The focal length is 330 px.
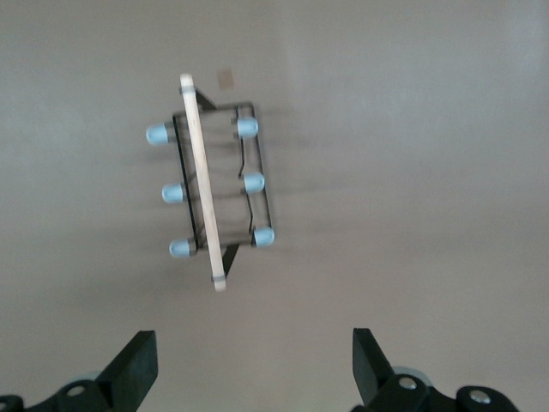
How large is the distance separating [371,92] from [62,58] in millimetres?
492

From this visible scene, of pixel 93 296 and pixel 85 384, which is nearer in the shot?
pixel 85 384

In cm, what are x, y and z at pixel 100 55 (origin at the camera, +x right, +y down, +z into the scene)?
(-27.8, -24.3, 51.8)

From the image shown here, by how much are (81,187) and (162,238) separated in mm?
158

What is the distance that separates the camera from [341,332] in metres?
0.604

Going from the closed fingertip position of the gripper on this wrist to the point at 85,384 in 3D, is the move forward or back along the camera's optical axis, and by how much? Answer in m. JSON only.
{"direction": "back", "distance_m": 0.059}

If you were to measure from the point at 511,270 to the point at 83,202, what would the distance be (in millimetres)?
756

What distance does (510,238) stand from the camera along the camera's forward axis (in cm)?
57.9

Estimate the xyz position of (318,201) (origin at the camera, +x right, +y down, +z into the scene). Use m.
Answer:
(0.070, -0.014, 0.563)

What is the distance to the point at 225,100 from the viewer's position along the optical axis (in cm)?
53.3

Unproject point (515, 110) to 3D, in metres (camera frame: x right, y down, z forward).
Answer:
(0.392, -0.164, 0.543)

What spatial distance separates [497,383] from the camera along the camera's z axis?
2.055ft

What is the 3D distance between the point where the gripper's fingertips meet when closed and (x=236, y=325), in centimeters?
46.3

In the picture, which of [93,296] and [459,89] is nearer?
[459,89]

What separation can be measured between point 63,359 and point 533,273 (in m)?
0.867

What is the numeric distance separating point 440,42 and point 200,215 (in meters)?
0.479

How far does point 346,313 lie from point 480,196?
309 millimetres

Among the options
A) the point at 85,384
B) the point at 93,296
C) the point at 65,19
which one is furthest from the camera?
the point at 93,296

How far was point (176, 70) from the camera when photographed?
0.524 m

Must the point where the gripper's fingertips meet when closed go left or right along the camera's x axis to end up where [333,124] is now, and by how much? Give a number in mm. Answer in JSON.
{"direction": "right", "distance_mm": 102}

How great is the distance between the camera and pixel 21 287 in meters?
0.580

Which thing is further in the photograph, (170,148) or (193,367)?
(193,367)

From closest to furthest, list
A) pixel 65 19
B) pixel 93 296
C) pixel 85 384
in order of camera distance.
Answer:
pixel 85 384
pixel 65 19
pixel 93 296

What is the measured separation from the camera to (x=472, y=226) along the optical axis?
574mm

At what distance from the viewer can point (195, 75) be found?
526 millimetres

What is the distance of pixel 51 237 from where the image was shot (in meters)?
0.566

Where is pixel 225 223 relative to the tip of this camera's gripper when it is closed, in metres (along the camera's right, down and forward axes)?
(-0.078, -0.039, 0.403)
